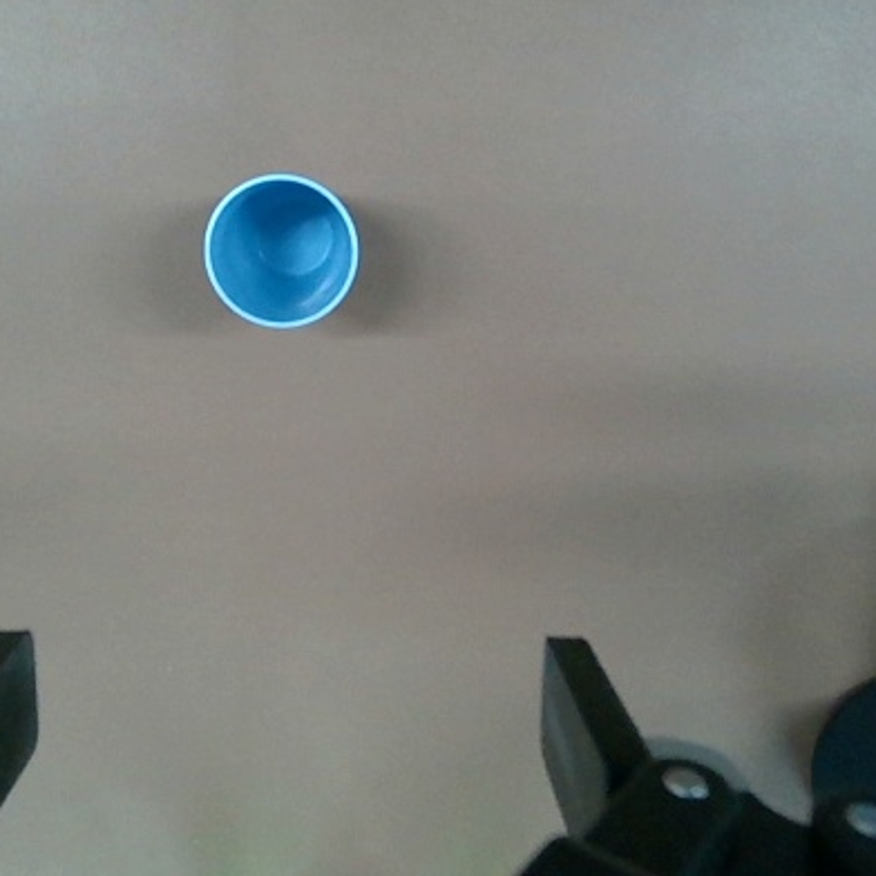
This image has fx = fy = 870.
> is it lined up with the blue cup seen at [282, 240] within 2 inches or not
Nope.
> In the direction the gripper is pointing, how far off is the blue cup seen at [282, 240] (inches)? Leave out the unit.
15.5
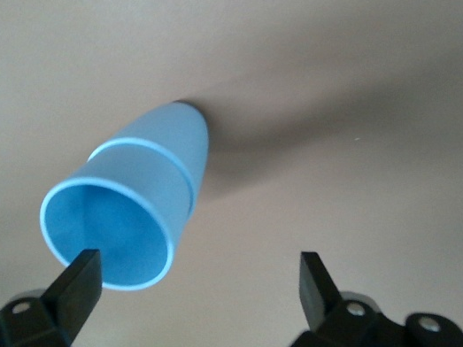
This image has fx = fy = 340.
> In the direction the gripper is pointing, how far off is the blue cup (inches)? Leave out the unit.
2.7
